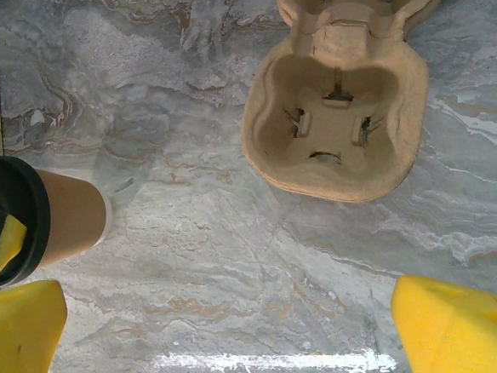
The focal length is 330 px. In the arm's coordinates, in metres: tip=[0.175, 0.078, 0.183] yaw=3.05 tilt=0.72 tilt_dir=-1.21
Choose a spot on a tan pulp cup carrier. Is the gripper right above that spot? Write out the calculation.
Tan pulp cup carrier: pixel (335, 109)
Going straight down, the gripper lands at: (310, 255)
Gap right in the image ~ 0.028 m
Gap up in the image ~ 0.105 m
Image right, in the arm's axes = (cos(yaw), sin(yaw)) = (cos(3.05), sin(3.05)) = (-0.996, 0.091)
Image up, in the arm's axes = (-sin(yaw), cos(yaw)) = (-0.091, -0.996)
Move = gap right * image right + gap up * image up = 0.028 * (-0.996, 0.091) + 0.105 * (-0.091, -0.996) = (-0.037, -0.102) m
Goal = tip + move = (0.175, 0.078) + (-0.037, -0.102) = (0.138, -0.024) m
Length of the move = sqrt((-0.037)**2 + (-0.102)**2) = 0.109 m
Lined up (within 0.02 m)? 0.109 >= 0.02, so no
